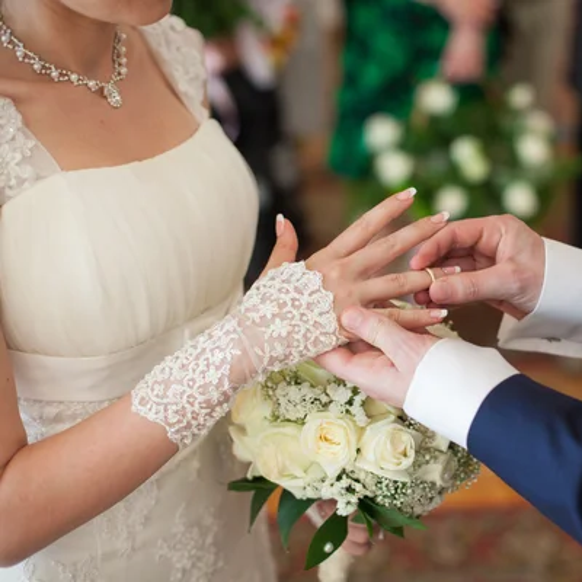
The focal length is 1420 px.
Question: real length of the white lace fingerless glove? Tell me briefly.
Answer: 0.18 m.

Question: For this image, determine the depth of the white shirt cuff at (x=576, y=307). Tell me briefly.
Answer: 1.26 m or so.

